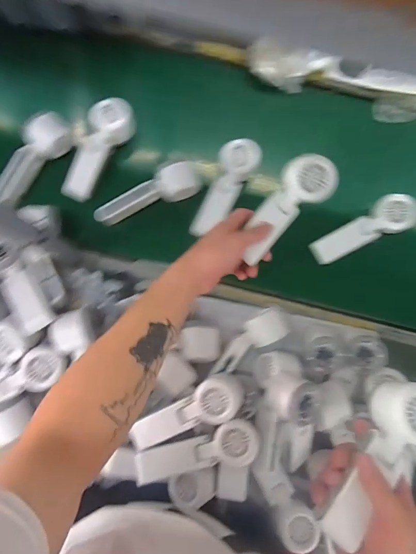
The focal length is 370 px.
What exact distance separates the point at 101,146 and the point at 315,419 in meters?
0.52

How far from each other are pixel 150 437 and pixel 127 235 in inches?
16.00

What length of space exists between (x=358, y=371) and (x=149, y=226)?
19.16 inches

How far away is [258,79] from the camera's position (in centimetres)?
65.0

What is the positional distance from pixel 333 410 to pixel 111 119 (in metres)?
0.55

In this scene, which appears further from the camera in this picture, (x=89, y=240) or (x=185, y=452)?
(x=89, y=240)

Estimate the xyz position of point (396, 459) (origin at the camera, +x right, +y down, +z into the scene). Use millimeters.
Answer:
(177, 172, 351)

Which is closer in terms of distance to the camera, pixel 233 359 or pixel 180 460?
pixel 180 460

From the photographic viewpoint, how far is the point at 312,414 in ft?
1.65

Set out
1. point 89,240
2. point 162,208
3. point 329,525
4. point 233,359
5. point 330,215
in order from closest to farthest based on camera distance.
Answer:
point 329,525 → point 233,359 → point 89,240 → point 162,208 → point 330,215

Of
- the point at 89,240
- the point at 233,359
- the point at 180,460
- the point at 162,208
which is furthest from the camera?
the point at 162,208

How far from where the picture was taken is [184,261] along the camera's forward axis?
1.391 feet

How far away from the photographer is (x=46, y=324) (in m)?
0.52

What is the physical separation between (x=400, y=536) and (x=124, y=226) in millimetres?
634

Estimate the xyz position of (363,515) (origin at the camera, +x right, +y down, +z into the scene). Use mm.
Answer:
(136, 208, 326)

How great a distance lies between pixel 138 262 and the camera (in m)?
0.62

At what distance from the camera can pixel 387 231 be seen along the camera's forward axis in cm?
60.8

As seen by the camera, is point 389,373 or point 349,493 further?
point 389,373

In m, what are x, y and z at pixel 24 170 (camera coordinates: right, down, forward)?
(-0.297, -0.171, 0.602)

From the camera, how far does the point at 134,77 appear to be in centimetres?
84.1

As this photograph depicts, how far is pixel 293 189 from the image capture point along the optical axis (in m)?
0.48

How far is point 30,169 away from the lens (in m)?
0.61

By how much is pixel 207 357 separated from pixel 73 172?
1.191 feet
